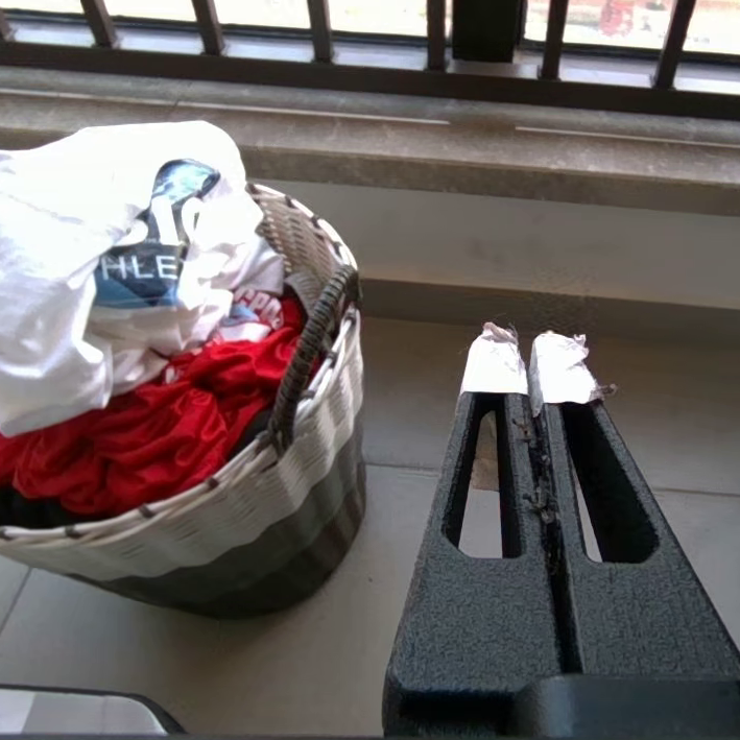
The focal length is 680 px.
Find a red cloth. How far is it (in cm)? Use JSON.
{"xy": [114, 460], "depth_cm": 43.0}
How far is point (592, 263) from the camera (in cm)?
86.8
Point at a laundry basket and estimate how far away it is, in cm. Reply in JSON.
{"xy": [230, 549], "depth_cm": 51.6}
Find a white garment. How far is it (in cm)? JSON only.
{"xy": [40, 340], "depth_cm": 37.9}
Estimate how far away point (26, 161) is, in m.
0.40
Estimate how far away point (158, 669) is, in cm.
68.1
